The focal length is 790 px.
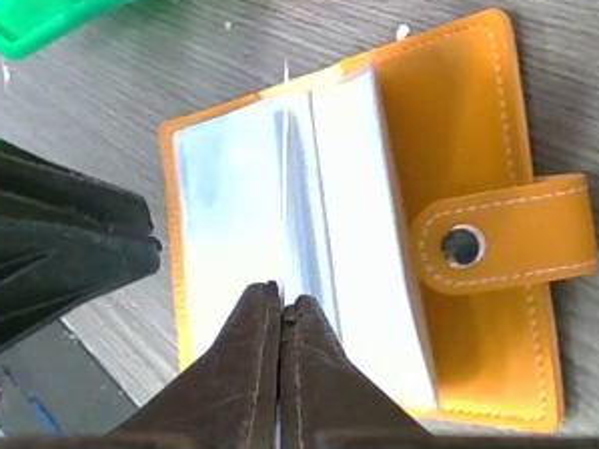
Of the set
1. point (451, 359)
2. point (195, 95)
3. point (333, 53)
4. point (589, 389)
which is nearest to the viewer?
point (589, 389)

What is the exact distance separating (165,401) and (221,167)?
185 mm

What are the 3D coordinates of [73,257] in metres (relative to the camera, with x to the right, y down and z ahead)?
(-0.072, 0.011, 0.251)

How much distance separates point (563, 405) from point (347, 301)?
0.069 metres

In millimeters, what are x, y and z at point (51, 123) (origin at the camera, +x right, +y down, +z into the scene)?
(-122, -50, 384)

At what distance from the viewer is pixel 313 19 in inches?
9.55

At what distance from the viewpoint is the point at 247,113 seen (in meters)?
0.259

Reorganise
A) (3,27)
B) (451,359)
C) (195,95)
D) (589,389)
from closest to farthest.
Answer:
(589,389), (451,359), (195,95), (3,27)

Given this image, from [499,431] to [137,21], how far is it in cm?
21.4

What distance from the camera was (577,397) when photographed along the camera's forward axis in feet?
0.617

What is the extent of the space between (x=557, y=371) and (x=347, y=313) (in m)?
0.066

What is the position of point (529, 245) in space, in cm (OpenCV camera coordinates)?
(4.9, 0.5, 16.8)

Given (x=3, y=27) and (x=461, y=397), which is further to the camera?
(x=3, y=27)

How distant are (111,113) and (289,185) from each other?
0.129 m

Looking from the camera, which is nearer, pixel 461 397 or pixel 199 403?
pixel 199 403

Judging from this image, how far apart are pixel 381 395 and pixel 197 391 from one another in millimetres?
22

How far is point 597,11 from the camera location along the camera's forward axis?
17.6cm

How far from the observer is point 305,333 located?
4.59 inches

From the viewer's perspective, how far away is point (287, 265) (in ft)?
0.814

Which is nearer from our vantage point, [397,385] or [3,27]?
[397,385]

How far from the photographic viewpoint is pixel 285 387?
9.6 centimetres

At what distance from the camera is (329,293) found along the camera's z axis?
23.6 centimetres

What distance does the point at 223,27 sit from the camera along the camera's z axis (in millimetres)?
276
